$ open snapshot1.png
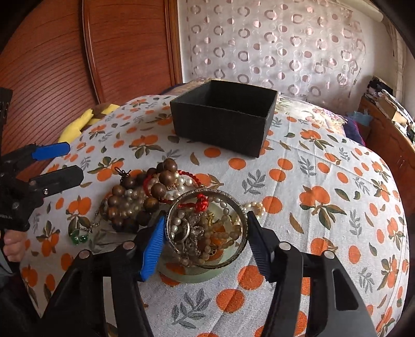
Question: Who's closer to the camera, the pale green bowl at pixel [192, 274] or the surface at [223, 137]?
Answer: the pale green bowl at pixel [192, 274]

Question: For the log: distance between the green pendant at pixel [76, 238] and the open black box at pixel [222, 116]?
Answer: 21.4 centimetres

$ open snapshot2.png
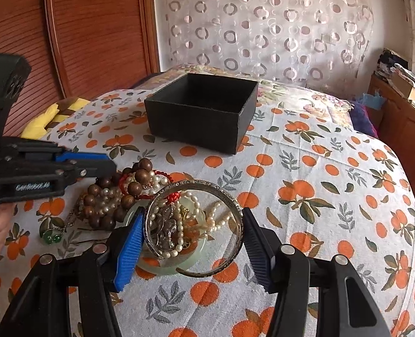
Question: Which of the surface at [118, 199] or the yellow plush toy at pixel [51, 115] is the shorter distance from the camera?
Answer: the surface at [118, 199]

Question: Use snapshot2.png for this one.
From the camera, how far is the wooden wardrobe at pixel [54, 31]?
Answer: 47.0 centimetres

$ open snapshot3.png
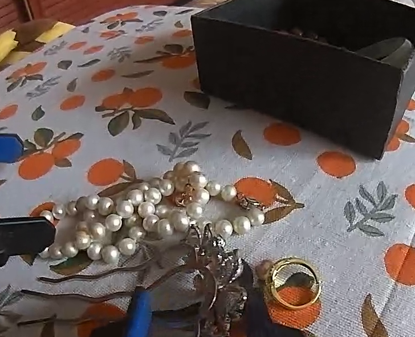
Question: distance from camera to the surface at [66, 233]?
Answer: 15.7 centimetres

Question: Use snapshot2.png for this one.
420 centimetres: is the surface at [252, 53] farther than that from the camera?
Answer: no

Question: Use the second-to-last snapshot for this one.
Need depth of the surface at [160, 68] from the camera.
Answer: 218.0 centimetres

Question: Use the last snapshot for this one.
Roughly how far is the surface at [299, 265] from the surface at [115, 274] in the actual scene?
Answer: 7.7 centimetres

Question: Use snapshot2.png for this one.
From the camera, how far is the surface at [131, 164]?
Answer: 22.5 centimetres

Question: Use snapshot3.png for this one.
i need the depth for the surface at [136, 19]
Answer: 38.7 centimetres

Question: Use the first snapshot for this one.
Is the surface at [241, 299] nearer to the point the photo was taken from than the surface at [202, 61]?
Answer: yes

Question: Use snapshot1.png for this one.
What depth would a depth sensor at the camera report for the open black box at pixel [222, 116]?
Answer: 17.1 centimetres

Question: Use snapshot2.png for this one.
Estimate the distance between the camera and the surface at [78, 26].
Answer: 58.4 centimetres

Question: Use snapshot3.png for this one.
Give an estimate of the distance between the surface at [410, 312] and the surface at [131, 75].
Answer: 24.9 centimetres

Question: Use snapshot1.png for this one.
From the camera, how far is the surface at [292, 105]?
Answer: 95.4 centimetres

